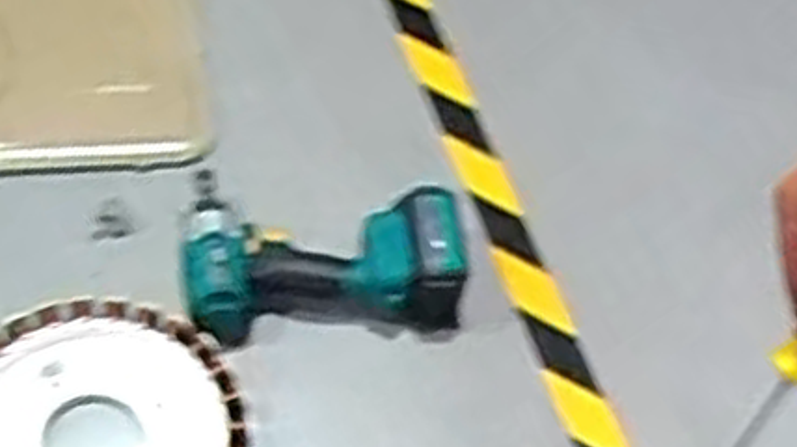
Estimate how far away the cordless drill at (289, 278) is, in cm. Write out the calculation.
Edge pixels: (179, 256), (469, 275)
True span ≈ 27.4 cm
Apparent span = sqrt((469 - 179)^2 + (275 - 256)^2) = 291 px
Focal length ≈ 1300 px
Distance from the camera = focal length * true span / apparent span = 1300 * 27.4 / 291 = 122.4 cm
